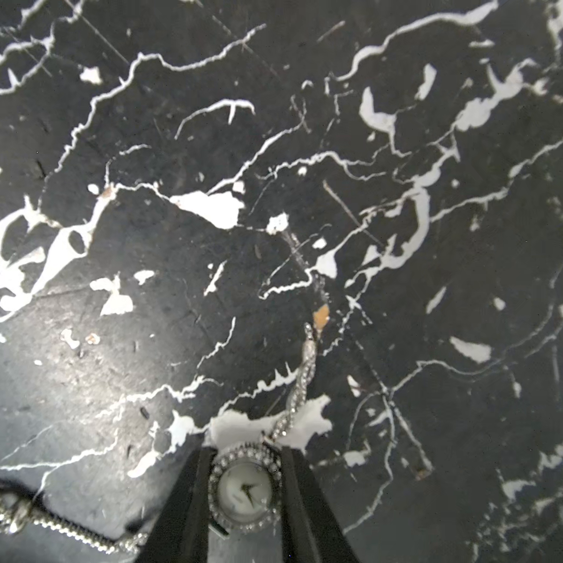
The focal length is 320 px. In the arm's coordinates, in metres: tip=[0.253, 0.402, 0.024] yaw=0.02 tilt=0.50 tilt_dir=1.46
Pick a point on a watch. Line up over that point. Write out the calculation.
Watch: at (244, 489)
Where the gripper would land: (265, 466)
Offset right in the picture ≈ -0.006 m
Offset up in the picture ≈ -0.003 m
Picture right, in the arm's axes = (cos(yaw), sin(yaw)) = (cos(0.02), sin(0.02)) = (1.000, 0.020)
Picture up, in the arm's axes = (-sin(yaw), cos(yaw)) = (-0.020, 1.000)
Move = offset right · picture right + offset up · picture up = -0.006 · (1.000, 0.020) + (-0.003) · (-0.020, 1.000) = (-0.006, -0.003) m
Target = tip + move = (0.253, 0.402) + (-0.006, -0.003) = (0.247, 0.399) m
Distance to move = √((-0.006)² + (-0.003)²) = 0.007 m
Lined up already (within 0.02 m)? 0.007 < 0.02, so yes
